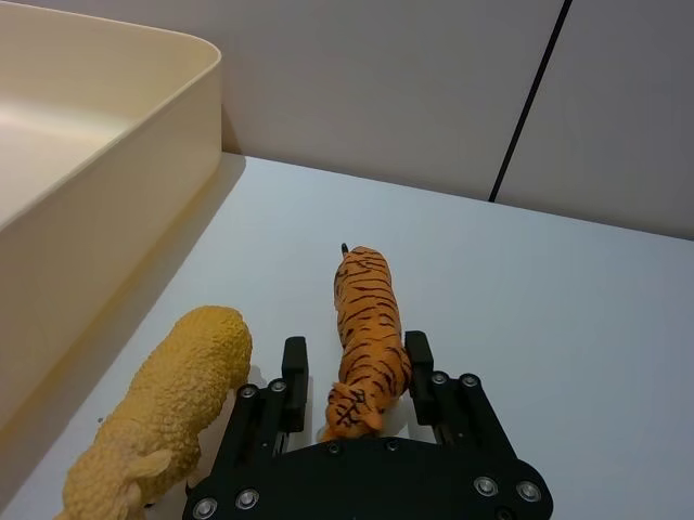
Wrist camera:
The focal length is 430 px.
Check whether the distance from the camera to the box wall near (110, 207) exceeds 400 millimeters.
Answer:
nope
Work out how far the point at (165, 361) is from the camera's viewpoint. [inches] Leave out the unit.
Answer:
5.4
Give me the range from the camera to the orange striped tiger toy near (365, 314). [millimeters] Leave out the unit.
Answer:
171
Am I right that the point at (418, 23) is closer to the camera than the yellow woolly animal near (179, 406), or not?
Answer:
nope
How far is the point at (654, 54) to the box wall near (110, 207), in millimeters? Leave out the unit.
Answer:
307
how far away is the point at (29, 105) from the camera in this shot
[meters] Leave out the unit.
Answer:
0.330
